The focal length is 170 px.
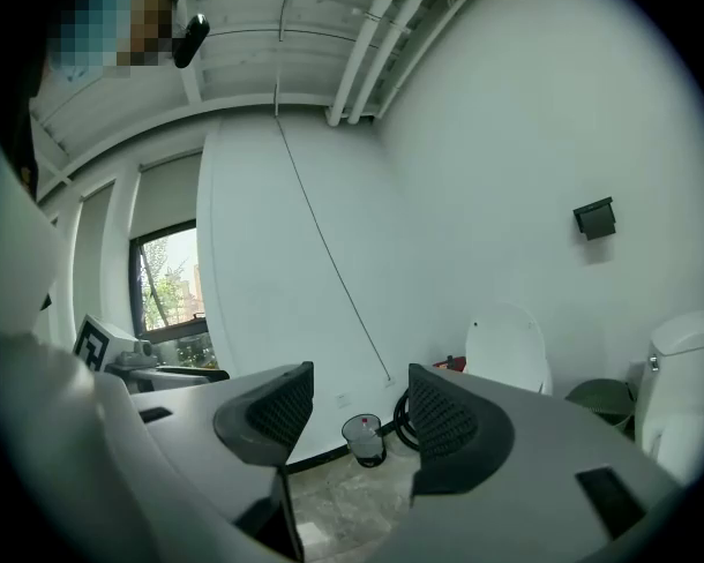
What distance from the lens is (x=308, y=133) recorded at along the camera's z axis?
3.941 feet

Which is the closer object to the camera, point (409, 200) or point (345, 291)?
point (345, 291)

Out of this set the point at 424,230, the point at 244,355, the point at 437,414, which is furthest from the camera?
the point at 424,230

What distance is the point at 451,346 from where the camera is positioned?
4.115ft

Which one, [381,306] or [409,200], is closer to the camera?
[381,306]

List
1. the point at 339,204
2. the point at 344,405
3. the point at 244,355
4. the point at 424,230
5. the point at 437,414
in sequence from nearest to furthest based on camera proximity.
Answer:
1. the point at 437,414
2. the point at 244,355
3. the point at 344,405
4. the point at 339,204
5. the point at 424,230

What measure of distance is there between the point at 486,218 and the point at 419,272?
629 mm

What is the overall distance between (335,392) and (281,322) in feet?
1.76

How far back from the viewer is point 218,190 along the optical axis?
90.3 centimetres

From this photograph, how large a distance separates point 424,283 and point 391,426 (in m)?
1.07

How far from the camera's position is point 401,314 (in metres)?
1.20

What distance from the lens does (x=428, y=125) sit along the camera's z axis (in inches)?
37.30

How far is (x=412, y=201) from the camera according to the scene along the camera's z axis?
1.33 meters

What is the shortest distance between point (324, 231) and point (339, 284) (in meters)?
0.36

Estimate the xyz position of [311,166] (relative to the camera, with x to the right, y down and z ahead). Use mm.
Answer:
(-310, -859, 1149)

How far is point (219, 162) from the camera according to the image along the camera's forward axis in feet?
3.03

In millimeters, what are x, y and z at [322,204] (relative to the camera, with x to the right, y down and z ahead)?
(-204, -526, 1131)

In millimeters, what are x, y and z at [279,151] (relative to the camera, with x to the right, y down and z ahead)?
(-553, -983, 1089)

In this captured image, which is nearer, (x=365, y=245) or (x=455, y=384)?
(x=455, y=384)

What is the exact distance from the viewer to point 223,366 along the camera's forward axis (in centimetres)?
78.0

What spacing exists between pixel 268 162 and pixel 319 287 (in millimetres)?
989

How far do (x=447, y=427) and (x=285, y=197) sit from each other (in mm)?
1263

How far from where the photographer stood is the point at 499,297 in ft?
2.79
